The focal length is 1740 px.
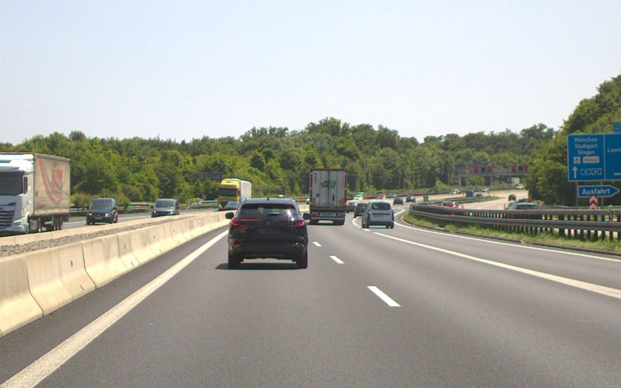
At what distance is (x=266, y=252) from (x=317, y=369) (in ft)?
71.0

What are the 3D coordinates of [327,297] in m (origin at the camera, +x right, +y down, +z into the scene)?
(0.28, 1.62, 27.55)

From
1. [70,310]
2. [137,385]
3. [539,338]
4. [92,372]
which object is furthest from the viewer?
[70,310]

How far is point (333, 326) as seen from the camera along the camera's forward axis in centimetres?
2138

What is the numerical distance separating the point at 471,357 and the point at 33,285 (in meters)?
6.68

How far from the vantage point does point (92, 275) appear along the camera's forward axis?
28.3 meters

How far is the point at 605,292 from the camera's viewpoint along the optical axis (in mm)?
29524

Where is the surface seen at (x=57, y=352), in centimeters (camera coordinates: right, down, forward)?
(-256, 159, 1747)

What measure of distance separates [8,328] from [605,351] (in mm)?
6373

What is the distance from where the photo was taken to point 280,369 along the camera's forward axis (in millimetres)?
15936

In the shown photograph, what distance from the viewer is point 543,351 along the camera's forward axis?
18.0 m

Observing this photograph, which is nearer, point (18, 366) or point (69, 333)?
point (18, 366)

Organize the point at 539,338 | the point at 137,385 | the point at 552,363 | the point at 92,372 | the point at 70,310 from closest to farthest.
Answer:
the point at 137,385
the point at 92,372
the point at 552,363
the point at 539,338
the point at 70,310

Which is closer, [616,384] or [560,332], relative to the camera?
[616,384]

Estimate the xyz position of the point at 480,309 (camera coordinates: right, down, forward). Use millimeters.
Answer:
(2459, 1650, 25044)

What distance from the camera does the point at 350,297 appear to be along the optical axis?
90.6 ft

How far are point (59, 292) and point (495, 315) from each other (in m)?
5.96

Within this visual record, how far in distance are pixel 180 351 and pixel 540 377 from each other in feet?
13.6

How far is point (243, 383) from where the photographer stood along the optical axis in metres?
14.7

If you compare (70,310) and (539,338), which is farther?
(70,310)

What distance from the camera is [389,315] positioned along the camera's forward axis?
23526 millimetres

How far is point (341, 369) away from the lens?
15990mm

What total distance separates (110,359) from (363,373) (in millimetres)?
2504
